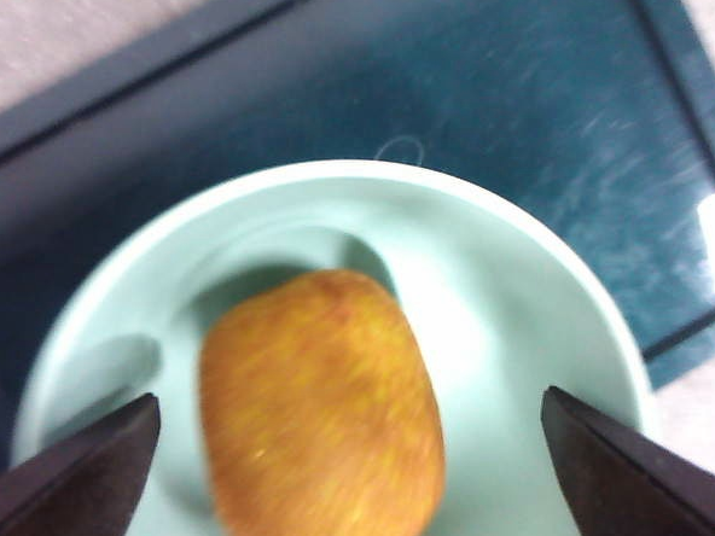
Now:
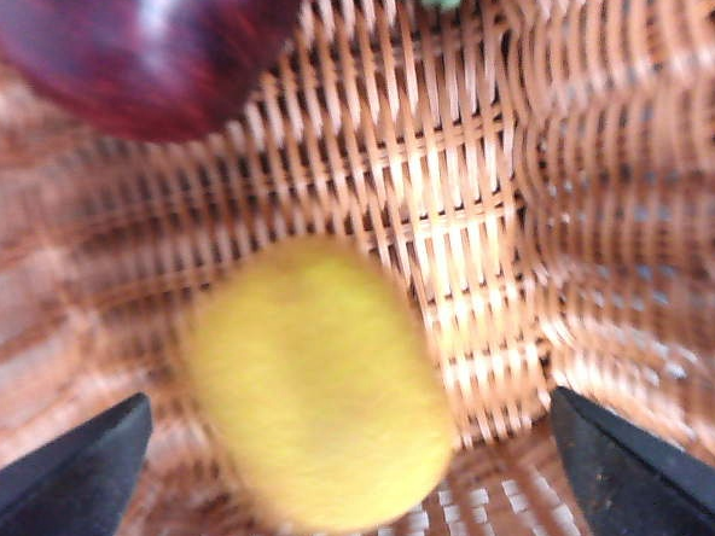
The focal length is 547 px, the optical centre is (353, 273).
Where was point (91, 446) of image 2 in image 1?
on the gripper
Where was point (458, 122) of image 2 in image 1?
out of view
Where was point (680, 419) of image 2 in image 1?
out of view
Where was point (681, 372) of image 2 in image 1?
out of view
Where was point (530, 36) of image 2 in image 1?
out of view
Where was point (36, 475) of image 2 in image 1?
on the gripper
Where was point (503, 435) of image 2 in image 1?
out of view
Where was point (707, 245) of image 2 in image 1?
out of view
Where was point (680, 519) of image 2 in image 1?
on the gripper
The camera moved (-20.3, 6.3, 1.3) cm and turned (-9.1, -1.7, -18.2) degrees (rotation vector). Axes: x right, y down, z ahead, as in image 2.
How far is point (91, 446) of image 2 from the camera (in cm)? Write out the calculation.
In image 1: it moves with the camera, so can't triangulate
Depth ≈ 9.8 cm
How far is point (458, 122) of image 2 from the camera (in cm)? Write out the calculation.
In image 1: out of view, so can't triangulate
Depth ≈ 14.8 cm
